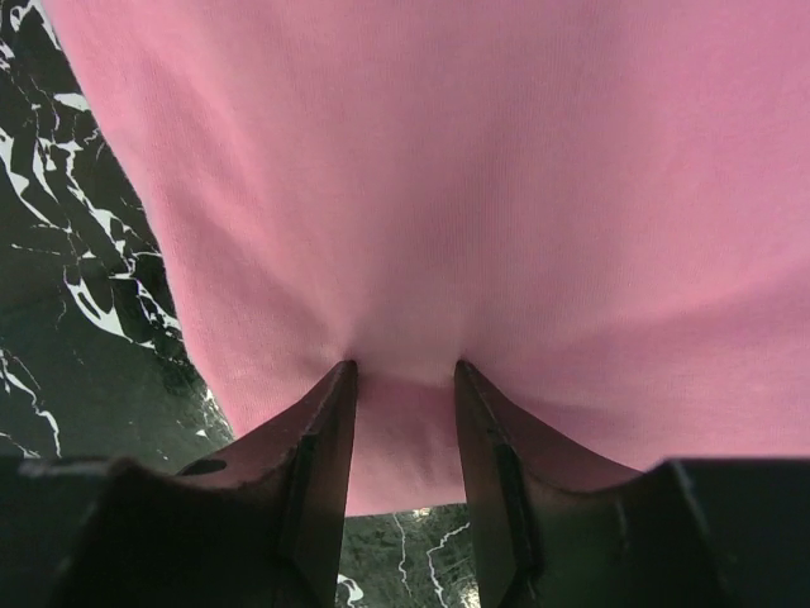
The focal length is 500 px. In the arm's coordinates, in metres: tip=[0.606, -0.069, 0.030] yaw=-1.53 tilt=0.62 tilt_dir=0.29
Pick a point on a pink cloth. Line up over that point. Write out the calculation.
Pink cloth: at (552, 193)
Going straight down, the gripper lands at: (406, 368)
Gap right in the image ~ 0.039 m
Gap up in the image ~ 0.053 m
Image right, in the arm's axes = (cos(yaw), sin(yaw)) = (cos(-1.53), sin(-1.53)) = (0.041, -0.999)
Image up, in the arm's axes = (-sin(yaw), cos(yaw)) = (0.999, 0.041)
Move = gap right * image right + gap up * image up = 0.039 * (0.041, -0.999) + 0.053 * (0.999, 0.041) = (0.055, -0.037) m
New position = tip + move = (0.606, -0.069) + (0.055, -0.037) = (0.661, -0.106) m
Length of the move = sqrt(0.055**2 + (-0.037)**2) = 0.066 m
Lined up before the move (within 0.02 m)? 0.066 >= 0.02, so no
